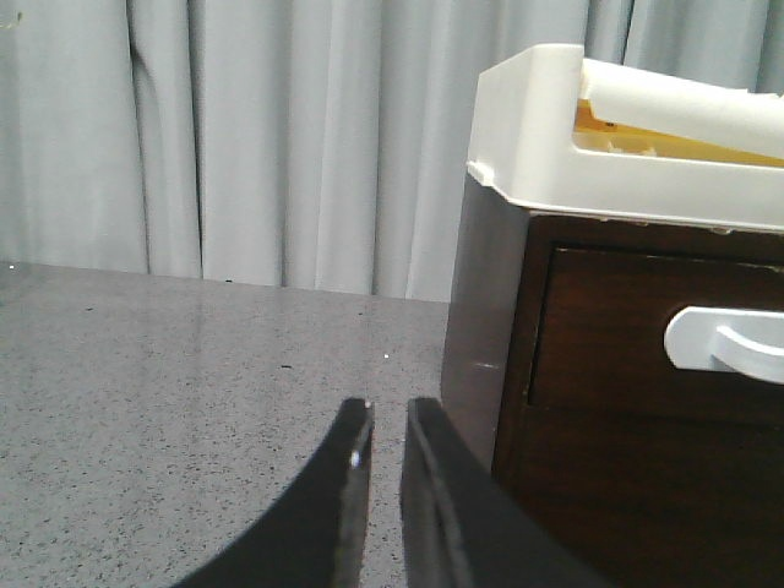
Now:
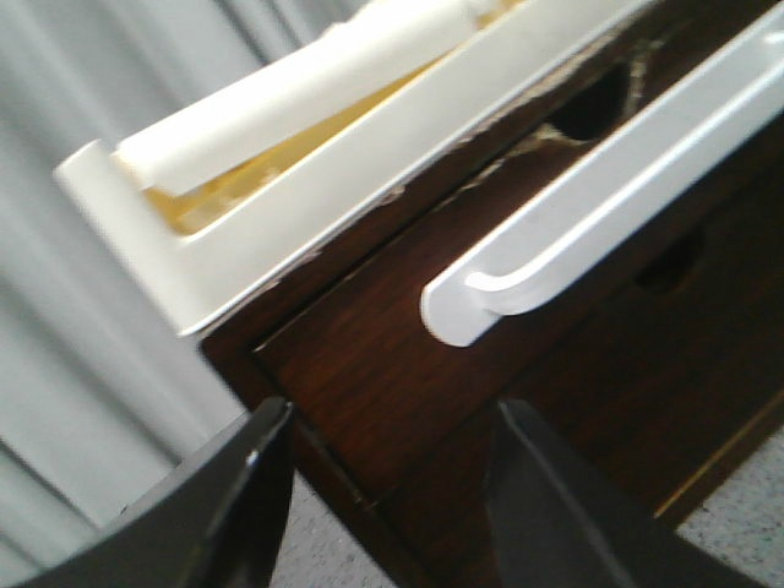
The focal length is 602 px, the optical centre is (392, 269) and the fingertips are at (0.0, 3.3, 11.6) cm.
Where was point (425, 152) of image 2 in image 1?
[761, 223]
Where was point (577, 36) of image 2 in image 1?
out of view
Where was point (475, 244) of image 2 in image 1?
[744, 308]
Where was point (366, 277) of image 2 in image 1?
[659, 266]
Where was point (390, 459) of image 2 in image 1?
[561, 389]
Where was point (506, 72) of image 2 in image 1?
out of view
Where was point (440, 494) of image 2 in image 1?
[565, 438]
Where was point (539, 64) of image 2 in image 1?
out of view
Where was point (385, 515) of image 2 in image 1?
[527, 418]
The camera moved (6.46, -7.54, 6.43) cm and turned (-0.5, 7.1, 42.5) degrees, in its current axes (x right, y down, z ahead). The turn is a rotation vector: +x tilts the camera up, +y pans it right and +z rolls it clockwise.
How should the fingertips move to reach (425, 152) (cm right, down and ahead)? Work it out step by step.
Same point in image 1: (761, 223)
Lens distortion: small
Without the rotation = (761, 223) rotated by (0.5, -7.1, -42.5) degrees = (552, 22)
Disparity in y = 22 − 152 = -130 px
Pixels from centre = 22 − 269 = -247 px
Depth = (focal length × move down − pixels from centre × move ahead) ÷ disparity = (602 × (-7.54) − (-247) × 6.43) ÷ (-130) = (-4539.08 − (-1588.21)) ÷ (-130) = -2950.87 ÷ (-130) = 22.7 cm
Right of the camera = (x − centre x) × depth ÷ focal length = (425 − 392) × 22.7 ÷ 602 = 1.2 cm
Down from the camera = (y − centre y) × depth ÷ focal length = (152 − 269) × 22.7 ÷ 602 = -4.4 cm
Offset = (right, down, depth) − fingertips = (1.2, -4.4, 22.7) − (0.0, 3.3, 11.6) = (1.2, -7.7, 11.1) cm
Would the fingertips close on that exact spot? no
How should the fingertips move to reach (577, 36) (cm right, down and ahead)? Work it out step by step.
Same point in image 1: out of view, so can't triangulate
Depth ≈ 23.5 cm
Right of the camera ≈ 7.1 cm
Down from the camera ≈ -9.0 cm
Offset = (right, down, depth) − fingertips = (7.1, -9.0, 23.5) − (0.0, 3.3, 11.6) = (7.1, -12.3, 11.9) cm
Would the fingertips close on that exact spot? no
